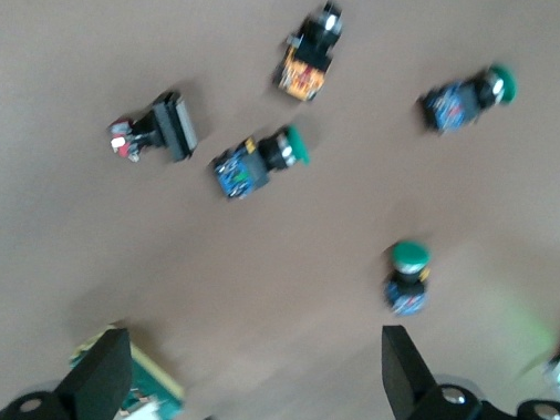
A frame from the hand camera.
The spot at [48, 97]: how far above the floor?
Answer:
Approximately 0.0 centimetres.
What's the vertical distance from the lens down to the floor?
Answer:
Approximately 36.0 centimetres.
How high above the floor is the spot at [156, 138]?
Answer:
Approximately 2.6 centimetres.
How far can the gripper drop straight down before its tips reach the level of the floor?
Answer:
Approximately 23.3 centimetres.
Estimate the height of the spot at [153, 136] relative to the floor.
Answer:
Approximately 2.6 centimetres.
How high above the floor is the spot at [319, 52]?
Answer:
Approximately 2.6 centimetres.
